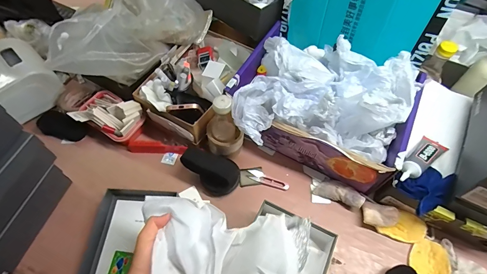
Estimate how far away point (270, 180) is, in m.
0.694
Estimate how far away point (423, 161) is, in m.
0.590
